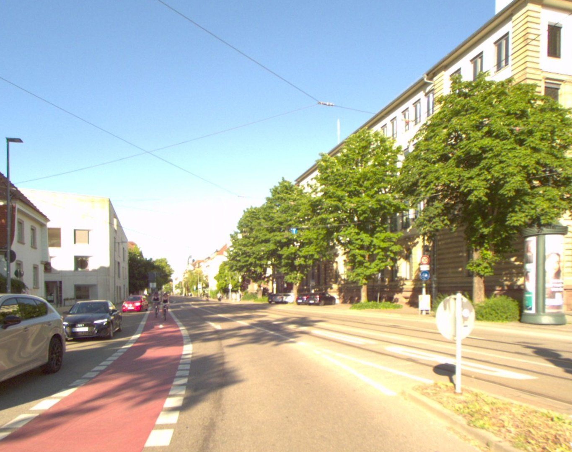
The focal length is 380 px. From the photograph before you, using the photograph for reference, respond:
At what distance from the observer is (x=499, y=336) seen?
14.0 meters

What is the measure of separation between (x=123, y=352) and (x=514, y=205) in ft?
56.4

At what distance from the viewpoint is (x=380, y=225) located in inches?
1419

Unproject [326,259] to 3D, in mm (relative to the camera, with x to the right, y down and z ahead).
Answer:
(5298, 4718, 52650)

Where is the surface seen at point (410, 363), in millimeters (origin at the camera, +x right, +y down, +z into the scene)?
(2829, 3141, 8541)

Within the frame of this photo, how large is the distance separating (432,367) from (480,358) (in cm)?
188

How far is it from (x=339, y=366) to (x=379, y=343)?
12.8 ft

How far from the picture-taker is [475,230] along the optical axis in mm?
21228

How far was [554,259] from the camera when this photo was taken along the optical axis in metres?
17.8

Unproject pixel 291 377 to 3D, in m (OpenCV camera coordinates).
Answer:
(0.11, 2.97, 7.15)

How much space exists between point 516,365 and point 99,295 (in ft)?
154

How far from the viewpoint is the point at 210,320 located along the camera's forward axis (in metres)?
21.5

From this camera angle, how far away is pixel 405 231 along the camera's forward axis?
36.9m

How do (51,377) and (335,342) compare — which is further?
(335,342)

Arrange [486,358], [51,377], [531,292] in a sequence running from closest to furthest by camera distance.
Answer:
1. [51,377]
2. [486,358]
3. [531,292]

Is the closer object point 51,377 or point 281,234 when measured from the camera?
point 51,377

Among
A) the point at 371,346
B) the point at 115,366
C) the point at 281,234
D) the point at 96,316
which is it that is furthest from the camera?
the point at 281,234

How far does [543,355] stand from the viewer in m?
9.60

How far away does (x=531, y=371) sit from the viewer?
7.71m

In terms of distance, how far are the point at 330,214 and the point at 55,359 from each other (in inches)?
995

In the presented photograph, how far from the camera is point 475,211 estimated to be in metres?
20.7

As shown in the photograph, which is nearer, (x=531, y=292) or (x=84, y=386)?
(x=84, y=386)

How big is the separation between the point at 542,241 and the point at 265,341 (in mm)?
13549
